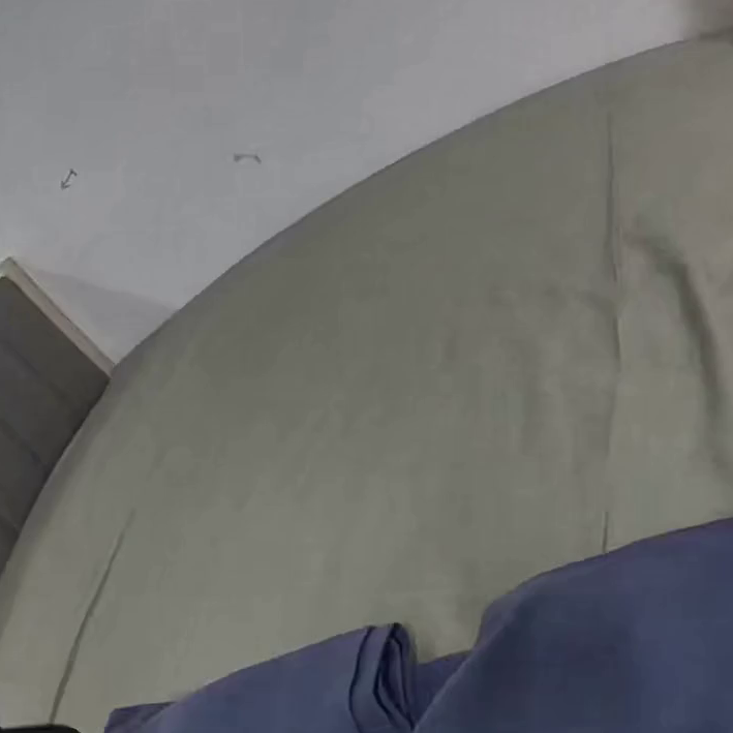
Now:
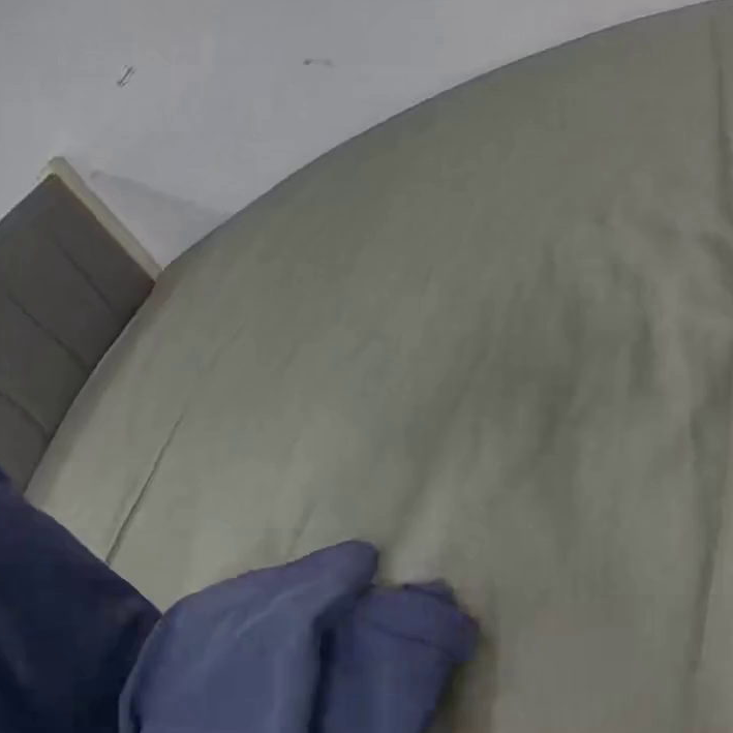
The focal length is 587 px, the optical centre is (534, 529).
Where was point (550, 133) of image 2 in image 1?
[456, 212]
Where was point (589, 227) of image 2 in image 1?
[487, 299]
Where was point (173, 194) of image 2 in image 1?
[121, 291]
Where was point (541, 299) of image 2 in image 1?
[443, 372]
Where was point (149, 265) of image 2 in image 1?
[103, 362]
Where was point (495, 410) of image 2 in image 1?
[403, 480]
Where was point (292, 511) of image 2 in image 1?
[231, 590]
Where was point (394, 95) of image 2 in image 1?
[319, 185]
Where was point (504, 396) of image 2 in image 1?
[410, 466]
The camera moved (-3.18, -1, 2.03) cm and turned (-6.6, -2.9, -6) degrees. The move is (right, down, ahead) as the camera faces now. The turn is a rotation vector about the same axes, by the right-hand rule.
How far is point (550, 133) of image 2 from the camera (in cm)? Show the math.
Match in image 1: (456, 212)
Lens distortion: too large to triangulate
Estimated depth: about 49.1 cm
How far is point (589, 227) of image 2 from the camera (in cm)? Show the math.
Match in image 1: (487, 299)
Lens distortion: too large to triangulate
Estimated depth: about 36.0 cm
